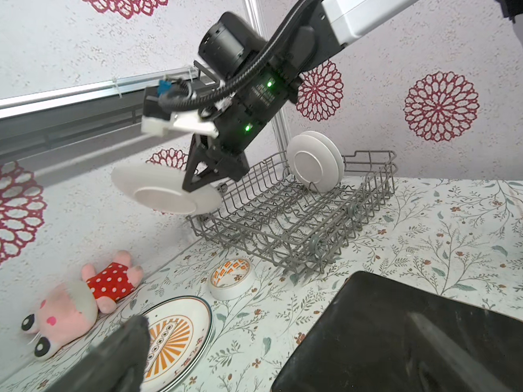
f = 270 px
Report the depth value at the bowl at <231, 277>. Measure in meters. 0.544 metres
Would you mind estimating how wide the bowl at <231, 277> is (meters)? 0.091 metres
